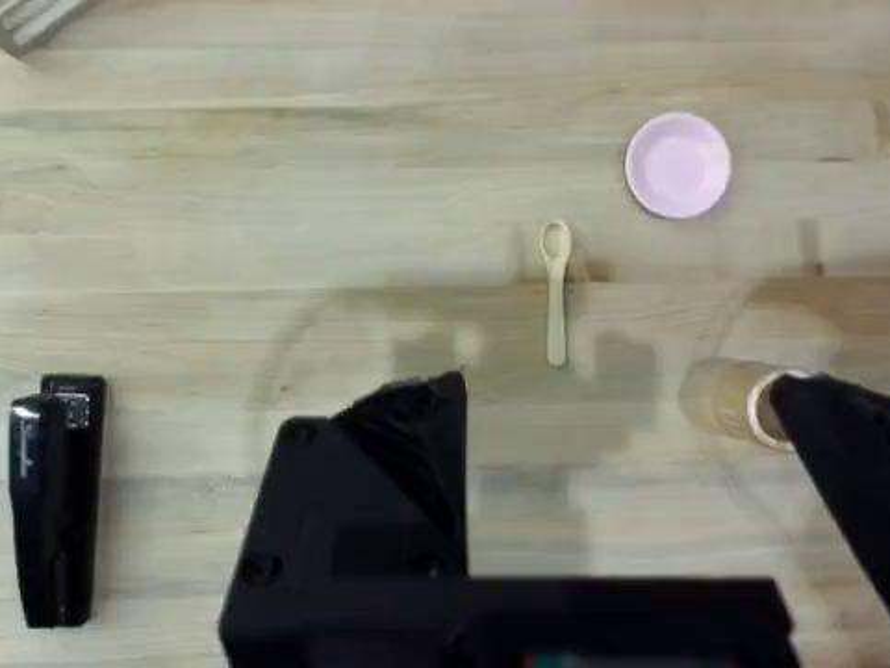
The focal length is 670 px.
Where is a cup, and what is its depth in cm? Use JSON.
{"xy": [731, 398], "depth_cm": 48.5}
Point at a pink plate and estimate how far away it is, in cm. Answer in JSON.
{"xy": [677, 164], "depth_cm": 51.0}
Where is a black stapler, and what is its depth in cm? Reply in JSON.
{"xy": [56, 500], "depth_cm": 44.4}
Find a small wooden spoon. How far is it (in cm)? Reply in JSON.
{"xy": [557, 299], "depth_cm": 50.8}
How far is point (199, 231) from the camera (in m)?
0.50
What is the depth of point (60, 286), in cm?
49.5
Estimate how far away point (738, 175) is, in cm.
51.6
